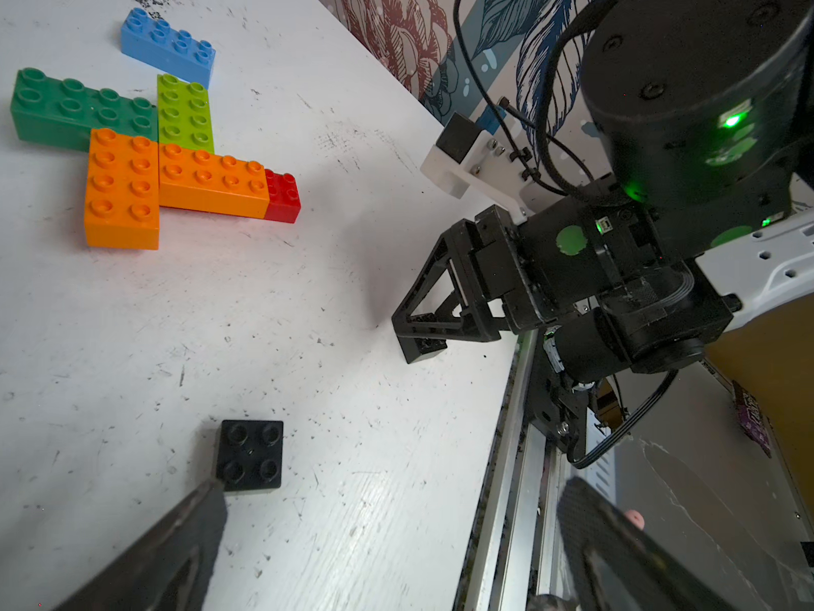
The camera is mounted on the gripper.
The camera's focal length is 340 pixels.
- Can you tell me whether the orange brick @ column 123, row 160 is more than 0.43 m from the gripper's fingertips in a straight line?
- No.
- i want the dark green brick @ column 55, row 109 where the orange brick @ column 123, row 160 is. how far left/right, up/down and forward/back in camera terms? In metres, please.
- Right: 0.034 m, down: 0.025 m and forward: 0.006 m.
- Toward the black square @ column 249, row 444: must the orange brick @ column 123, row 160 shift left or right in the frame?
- Right.
